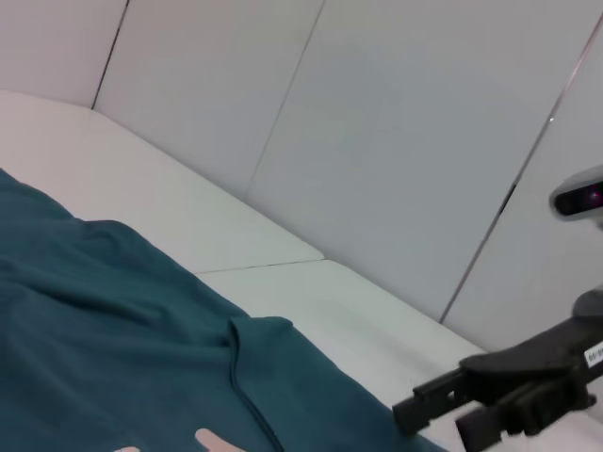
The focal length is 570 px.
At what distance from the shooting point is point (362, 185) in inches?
34.16

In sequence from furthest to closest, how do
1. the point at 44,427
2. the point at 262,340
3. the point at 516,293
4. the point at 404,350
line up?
the point at 516,293
the point at 404,350
the point at 262,340
the point at 44,427

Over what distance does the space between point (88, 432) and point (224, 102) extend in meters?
0.76

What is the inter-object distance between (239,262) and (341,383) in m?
0.26

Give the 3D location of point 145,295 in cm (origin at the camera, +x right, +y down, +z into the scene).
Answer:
(-12.5, 5.4, 48.1)

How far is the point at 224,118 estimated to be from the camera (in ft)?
3.26

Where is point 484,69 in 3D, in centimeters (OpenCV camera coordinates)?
(25.3, -21.6, 77.5)

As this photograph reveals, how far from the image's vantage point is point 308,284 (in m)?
0.72

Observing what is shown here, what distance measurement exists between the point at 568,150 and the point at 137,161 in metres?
0.62

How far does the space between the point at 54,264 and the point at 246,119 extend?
22.15 inches

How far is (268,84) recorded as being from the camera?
0.95m

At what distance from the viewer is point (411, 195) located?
0.83 metres

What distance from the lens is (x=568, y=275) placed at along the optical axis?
2.389ft

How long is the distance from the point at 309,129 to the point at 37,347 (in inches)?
25.01

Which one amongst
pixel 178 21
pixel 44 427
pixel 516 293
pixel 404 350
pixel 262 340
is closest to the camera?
pixel 44 427

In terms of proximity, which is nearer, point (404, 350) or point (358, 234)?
point (404, 350)

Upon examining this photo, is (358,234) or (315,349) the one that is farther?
(358,234)

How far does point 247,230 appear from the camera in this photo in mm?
824

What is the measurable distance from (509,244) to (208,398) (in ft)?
1.68

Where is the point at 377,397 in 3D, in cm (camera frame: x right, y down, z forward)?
(6.5, 13.4, 46.1)

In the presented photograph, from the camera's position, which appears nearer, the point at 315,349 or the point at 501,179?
the point at 315,349

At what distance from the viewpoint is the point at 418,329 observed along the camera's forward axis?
29.11 inches

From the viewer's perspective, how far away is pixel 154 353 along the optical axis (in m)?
0.41
